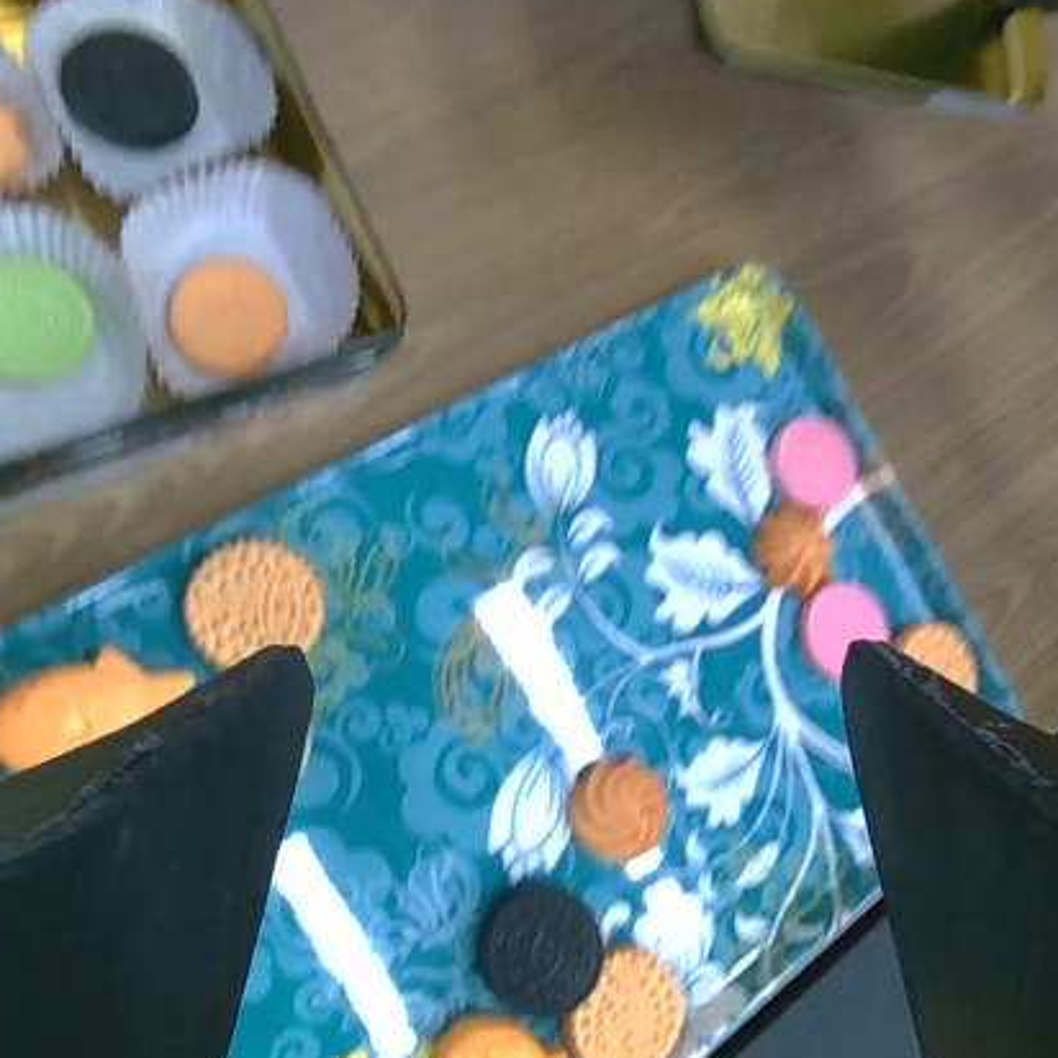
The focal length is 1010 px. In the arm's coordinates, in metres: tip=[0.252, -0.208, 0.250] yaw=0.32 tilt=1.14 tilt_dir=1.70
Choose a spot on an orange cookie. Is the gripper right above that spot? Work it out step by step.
Orange cookie: pixel (622, 1031)
Where the gripper would land: (334, 730)
Offset right in the picture: about 0.111 m
Offset up in the picture: about -0.111 m
Picture right, in the arm's axes = (cos(yaw), sin(yaw)) = (cos(0.32), sin(0.32)) = (0.949, 0.315)
Picture up, in the arm's axes = (-sin(yaw), cos(yaw)) = (-0.315, 0.949)
Move = offset right * picture right + offset up * picture up = 0.111 * (0.949, 0.315) + (-0.111) * (-0.315, 0.949) = (0.140, -0.070) m
Goal = tip + move = (0.252, -0.208) + (0.140, -0.070) = (0.392, -0.278) m
Length of the move = sqrt(0.140^2 + (-0.070)^2) = 0.157 m
Lined up (within 0.02 m)? 0.157 >= 0.02, so no
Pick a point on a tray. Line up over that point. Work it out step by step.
Tray: pixel (594, 489)
Where the gripper would land: (334, 730)
Offset right in the picture: about 0.103 m
Offset up in the picture: about 0.101 m
Picture right, in the arm's axes = (cos(yaw), sin(yaw)) = (cos(0.32), sin(0.32)) = (0.949, 0.315)
Picture up, in the arm's axes = (-sin(yaw), cos(yaw)) = (-0.315, 0.949)
Move = offset right * picture right + offset up * picture up = 0.103 * (0.949, 0.315) + 0.101 * (-0.315, 0.949) = (0.066, 0.128) m
Goal = tip + move = (0.252, -0.208) + (0.066, 0.128) = (0.318, -0.080) m
Length of the move = sqrt(0.066^2 + 0.128^2) = 0.144 m
Lined up already (within 0.02 m)? 0.144 >= 0.02, so no
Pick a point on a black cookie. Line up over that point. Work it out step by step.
Black cookie: pixel (537, 941)
Where the gripper would land: (334, 730)
Offset right in the picture: about 0.073 m
Offset up in the picture: about -0.076 m
Picture right, in the arm's axes = (cos(yaw), sin(yaw)) = (cos(0.32), sin(0.32)) = (0.949, 0.315)
Picture up, in the arm's axes = (-sin(yaw), cos(yaw)) = (-0.315, 0.949)
Move = offset right * picture right + offset up * picture up = 0.073 * (0.949, 0.315) + (-0.076) * (-0.315, 0.949) = (0.093, -0.049) m
Goal = tip + move = (0.252, -0.208) + (0.093, -0.049) = (0.345, -0.257) m
Length of the move = sqrt(0.093^2 + (-0.049)^2) = 0.105 m
Lined up already (within 0.02 m)? 0.105 >= 0.02, so no
